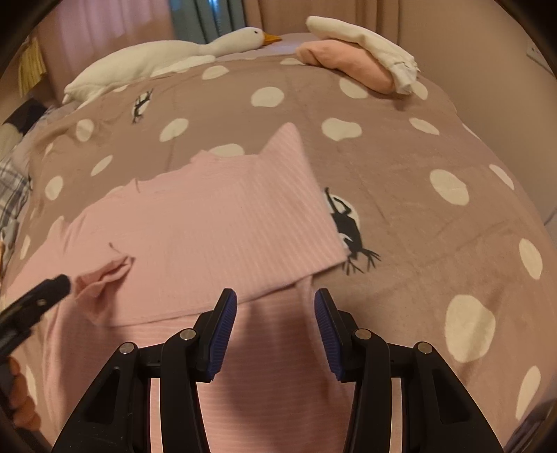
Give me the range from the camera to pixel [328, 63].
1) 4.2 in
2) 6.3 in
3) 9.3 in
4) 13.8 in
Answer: 4
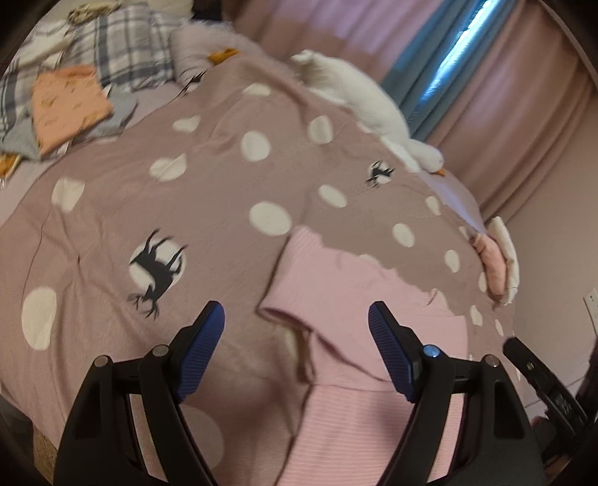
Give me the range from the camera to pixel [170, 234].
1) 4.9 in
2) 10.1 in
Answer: 2
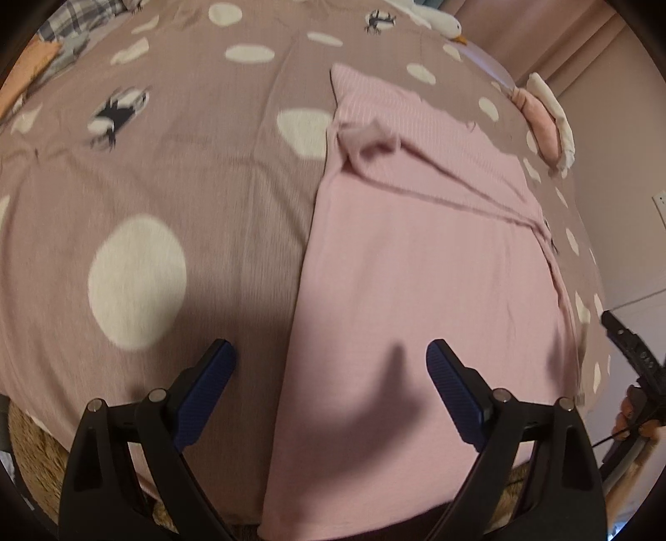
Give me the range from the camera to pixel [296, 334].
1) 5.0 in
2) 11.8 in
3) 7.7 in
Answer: 1
